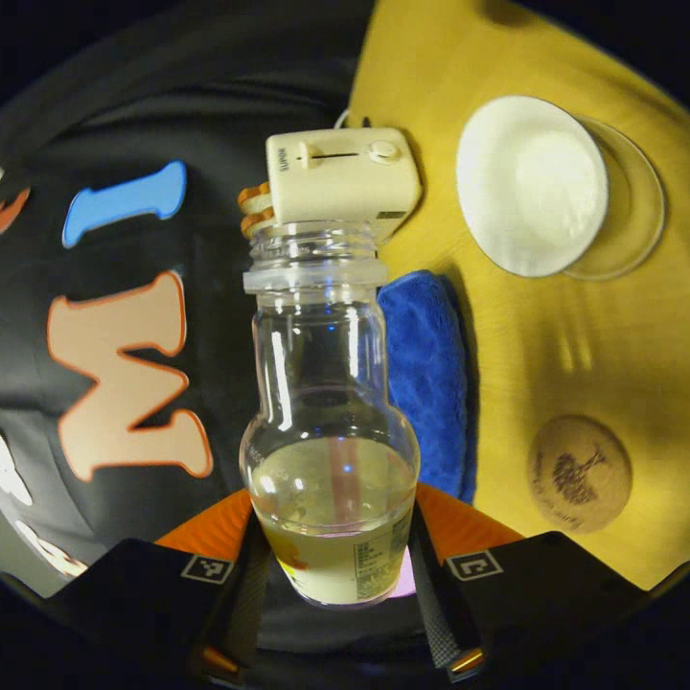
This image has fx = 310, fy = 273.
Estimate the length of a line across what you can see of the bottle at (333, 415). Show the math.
Physical size ≈ 4.8 cm
Edge pixels: (257, 415), (403, 415)
Apparent size = 403 - 257 = 146 px
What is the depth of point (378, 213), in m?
0.284
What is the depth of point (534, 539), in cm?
6.8
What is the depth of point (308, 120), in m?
0.393
